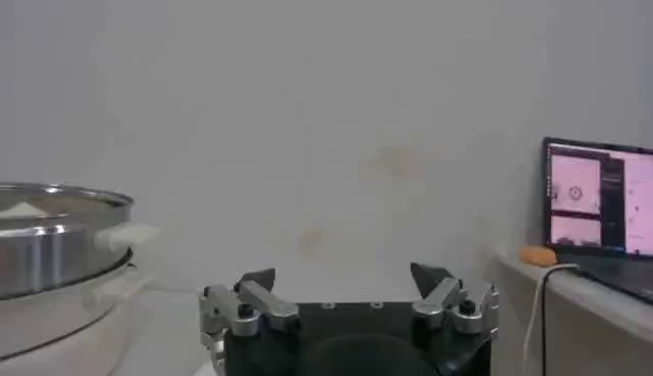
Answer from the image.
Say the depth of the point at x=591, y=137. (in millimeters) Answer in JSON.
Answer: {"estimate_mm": 623}
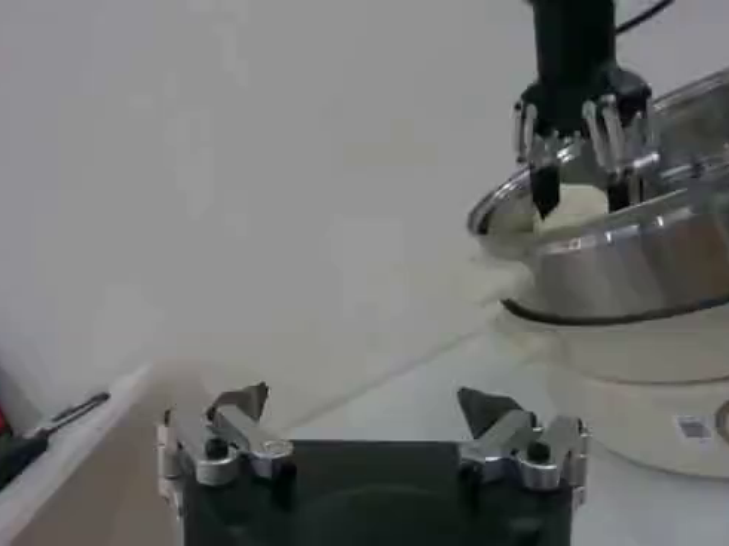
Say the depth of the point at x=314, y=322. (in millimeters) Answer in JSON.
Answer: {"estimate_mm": 737}
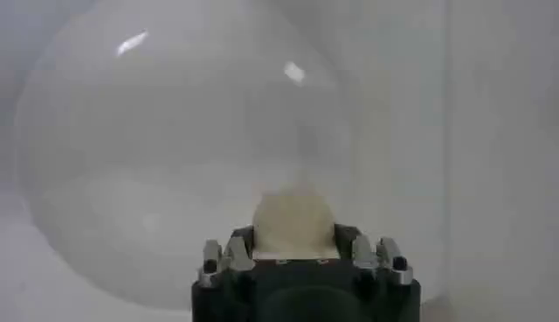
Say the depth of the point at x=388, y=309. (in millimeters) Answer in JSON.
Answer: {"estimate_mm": 110}
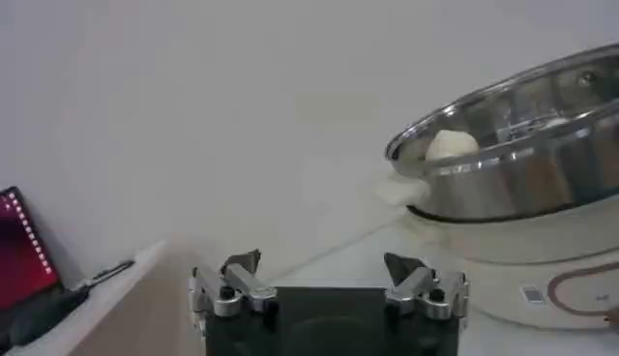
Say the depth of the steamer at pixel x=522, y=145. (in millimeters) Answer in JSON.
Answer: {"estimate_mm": 263}
